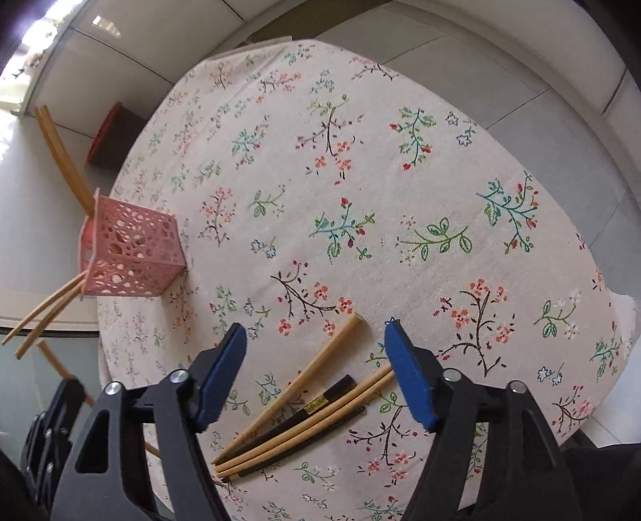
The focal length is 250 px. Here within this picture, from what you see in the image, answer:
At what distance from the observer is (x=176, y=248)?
22.5 centimetres

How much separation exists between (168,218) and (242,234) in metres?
0.114

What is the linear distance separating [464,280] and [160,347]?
304 millimetres

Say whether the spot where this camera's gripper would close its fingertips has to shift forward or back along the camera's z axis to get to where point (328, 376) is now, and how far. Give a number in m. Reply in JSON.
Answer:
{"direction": "forward", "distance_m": 0.021}

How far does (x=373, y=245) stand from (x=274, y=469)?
0.669 feet

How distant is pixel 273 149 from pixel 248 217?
0.203ft

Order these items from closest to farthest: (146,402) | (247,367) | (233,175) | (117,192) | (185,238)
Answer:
1. (146,402)
2. (247,367)
3. (233,175)
4. (185,238)
5. (117,192)

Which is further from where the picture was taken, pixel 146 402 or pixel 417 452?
pixel 417 452

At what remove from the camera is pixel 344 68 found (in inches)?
6.79

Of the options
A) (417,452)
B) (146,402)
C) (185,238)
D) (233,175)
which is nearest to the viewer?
(146,402)

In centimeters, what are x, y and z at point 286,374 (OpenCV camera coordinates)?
(-2.1, 7.8, 16.3)

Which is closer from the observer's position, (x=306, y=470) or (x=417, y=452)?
(x=417, y=452)

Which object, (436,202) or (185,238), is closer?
(436,202)

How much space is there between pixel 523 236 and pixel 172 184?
1.134 feet

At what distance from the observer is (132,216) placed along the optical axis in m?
0.188

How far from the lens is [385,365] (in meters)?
0.135

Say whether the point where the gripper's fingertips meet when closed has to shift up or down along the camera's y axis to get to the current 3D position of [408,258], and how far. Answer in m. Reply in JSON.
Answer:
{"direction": "up", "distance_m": 0.040}

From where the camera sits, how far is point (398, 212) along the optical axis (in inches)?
5.65

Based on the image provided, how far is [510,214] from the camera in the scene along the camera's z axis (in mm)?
112

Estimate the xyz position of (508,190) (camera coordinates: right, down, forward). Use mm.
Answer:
(119, -46, 113)

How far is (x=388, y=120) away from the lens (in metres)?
0.152

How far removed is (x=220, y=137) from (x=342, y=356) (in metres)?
0.243

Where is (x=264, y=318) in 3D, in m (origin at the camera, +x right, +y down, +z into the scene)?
(-0.038, 0.039, 0.176)

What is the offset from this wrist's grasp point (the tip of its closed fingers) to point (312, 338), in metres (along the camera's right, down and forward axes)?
(-0.003, 0.012, 0.029)

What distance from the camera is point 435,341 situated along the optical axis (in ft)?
0.414

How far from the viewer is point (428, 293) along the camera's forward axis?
5.17 inches

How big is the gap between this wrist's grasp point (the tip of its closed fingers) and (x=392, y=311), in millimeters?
46
